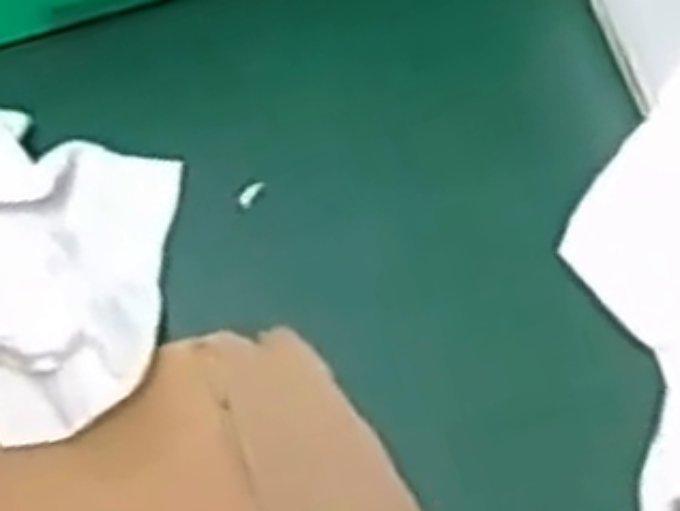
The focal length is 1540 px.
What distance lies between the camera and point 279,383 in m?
0.408

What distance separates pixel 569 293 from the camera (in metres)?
0.420

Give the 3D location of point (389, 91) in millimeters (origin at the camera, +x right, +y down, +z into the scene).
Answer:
(14, -47, 447)

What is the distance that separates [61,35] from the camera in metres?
0.452

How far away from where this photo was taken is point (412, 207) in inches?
17.07

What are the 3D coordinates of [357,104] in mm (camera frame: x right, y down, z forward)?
(5, -43, 446)

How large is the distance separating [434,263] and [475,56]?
64 mm

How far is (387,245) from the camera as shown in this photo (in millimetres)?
430

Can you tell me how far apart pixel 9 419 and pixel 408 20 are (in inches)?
6.45

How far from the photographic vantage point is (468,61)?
0.448 meters

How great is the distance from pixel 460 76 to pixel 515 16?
0.96 inches

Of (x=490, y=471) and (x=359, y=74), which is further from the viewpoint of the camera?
(x=359, y=74)

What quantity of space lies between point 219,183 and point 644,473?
0.464 feet

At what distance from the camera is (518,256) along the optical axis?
425 mm

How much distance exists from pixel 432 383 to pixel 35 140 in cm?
12.6

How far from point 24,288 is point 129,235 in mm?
41

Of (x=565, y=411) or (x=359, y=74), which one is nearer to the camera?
(x=565, y=411)

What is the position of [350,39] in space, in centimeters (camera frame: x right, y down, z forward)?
(0.3, -6.2, 45.2)

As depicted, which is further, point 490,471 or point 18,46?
point 18,46

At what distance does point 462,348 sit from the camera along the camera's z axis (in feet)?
1.371

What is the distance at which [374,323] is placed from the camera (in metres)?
0.422
